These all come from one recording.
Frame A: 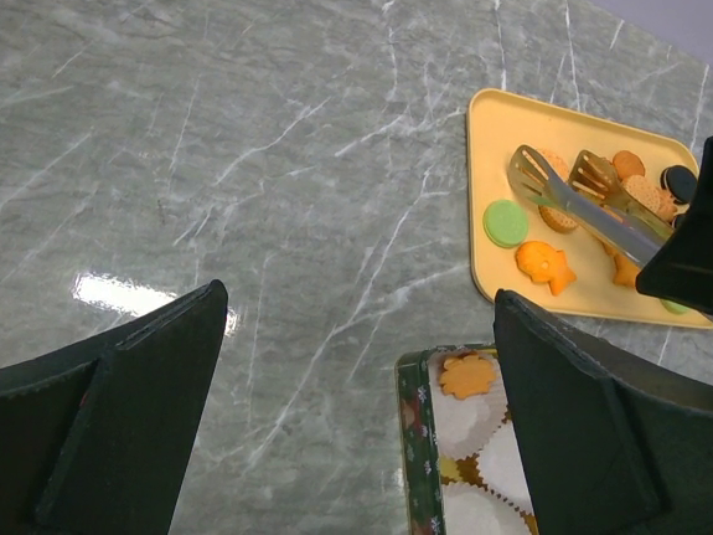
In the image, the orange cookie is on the right.
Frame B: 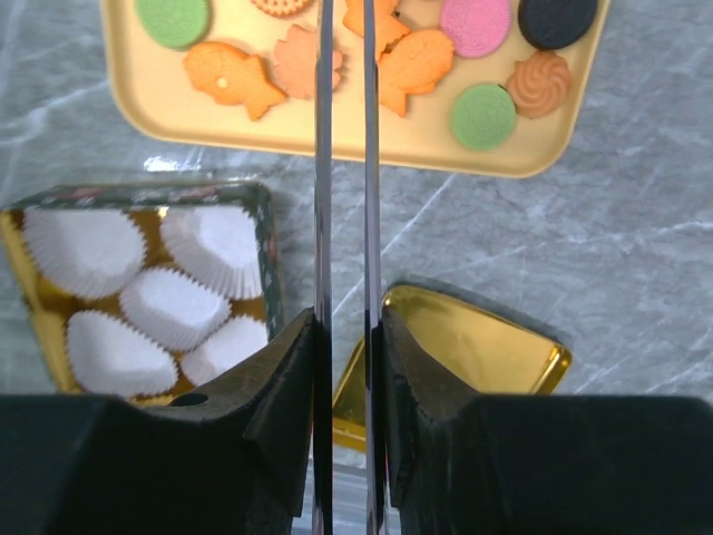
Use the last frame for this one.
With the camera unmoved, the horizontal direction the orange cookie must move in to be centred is right.
